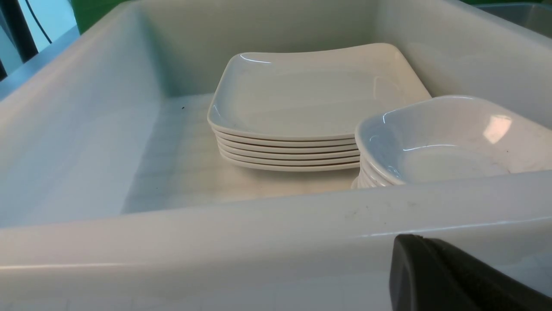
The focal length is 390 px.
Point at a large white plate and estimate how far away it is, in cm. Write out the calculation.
Pixel: (294, 96)
Opposite edges: (212, 102), (424, 86)
Apparent size = √((424 − 212)² + (102 − 86)²) = 213 px
Real size ≈ 23.6 cm
Depth = focal length × real size / apparent size = 390 × 23.6 / 213 = 43.2 cm
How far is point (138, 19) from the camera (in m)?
0.525
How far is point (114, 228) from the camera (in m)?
0.147
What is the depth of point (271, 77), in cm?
51.4
